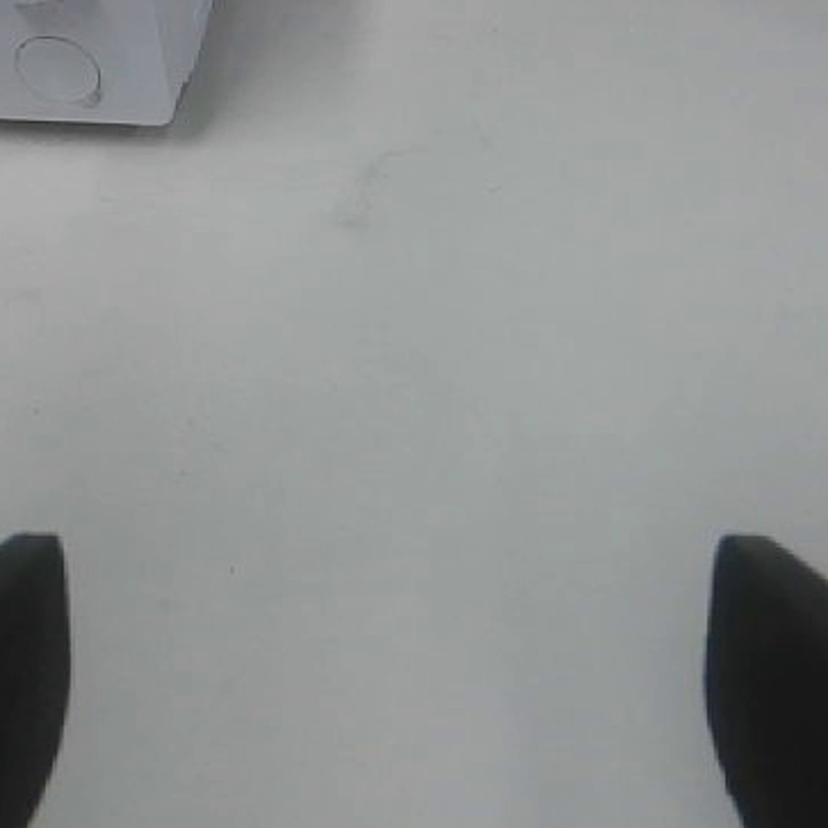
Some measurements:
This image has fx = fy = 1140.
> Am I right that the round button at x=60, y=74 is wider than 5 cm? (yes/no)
no
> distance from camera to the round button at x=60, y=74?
500 mm
